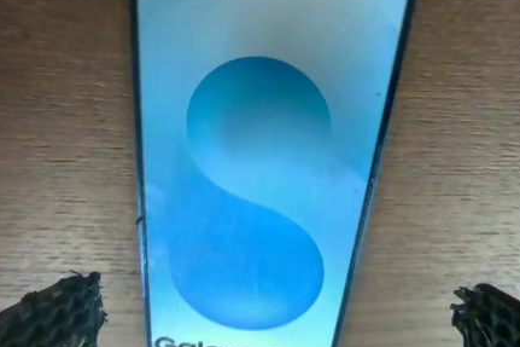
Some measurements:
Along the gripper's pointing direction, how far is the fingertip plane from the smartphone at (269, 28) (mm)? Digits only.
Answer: 42
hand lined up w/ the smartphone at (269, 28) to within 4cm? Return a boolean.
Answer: False
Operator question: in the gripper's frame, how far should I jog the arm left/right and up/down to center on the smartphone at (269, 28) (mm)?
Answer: left 4, up 58
